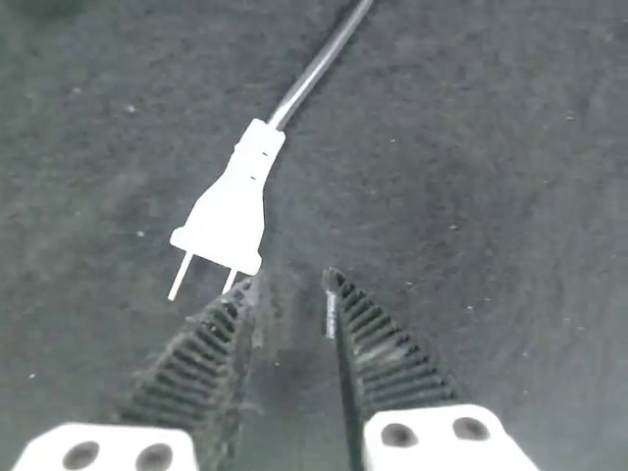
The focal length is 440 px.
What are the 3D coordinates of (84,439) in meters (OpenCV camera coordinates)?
(-0.036, 0.034, 0.072)

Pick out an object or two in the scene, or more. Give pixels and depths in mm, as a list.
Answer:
- plug (230, 211): 122 mm

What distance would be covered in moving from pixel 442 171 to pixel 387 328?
55 millimetres

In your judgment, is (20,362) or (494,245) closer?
(20,362)

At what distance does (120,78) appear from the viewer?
106mm

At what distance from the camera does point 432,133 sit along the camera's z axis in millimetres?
129

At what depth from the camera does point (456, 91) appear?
0.126 metres

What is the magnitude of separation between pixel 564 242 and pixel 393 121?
78 mm

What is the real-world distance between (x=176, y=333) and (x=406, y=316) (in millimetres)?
74

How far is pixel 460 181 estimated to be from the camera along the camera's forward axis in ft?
0.446

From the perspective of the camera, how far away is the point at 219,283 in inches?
5.10

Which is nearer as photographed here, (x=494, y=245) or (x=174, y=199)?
(x=174, y=199)

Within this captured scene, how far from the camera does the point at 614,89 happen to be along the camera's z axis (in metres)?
0.137

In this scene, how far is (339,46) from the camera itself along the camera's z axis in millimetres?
115

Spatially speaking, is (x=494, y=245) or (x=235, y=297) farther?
(x=494, y=245)

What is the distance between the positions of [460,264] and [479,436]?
0.076 metres

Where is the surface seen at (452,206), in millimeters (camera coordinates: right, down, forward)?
(45, -7, 138)

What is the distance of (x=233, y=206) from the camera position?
0.122 metres
